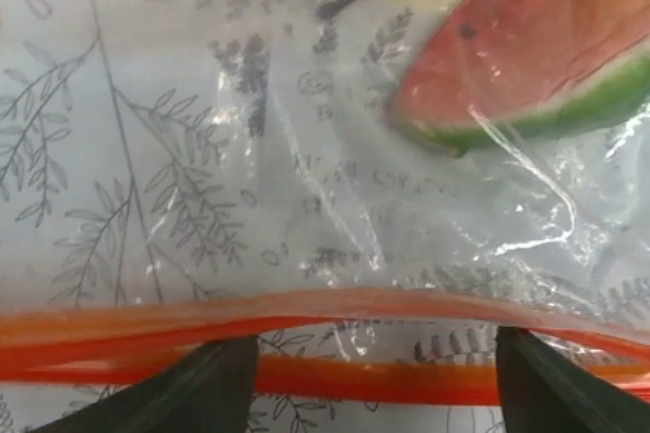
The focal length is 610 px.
Is the light fake food seen at [610, 10] to the left or right of the zip-top bag seen at [350, 225] in the image? Right
To place the zip-top bag seen at [350, 225] at the light fake food seen at [610, 10], would a person move it down or up in the picture? Up
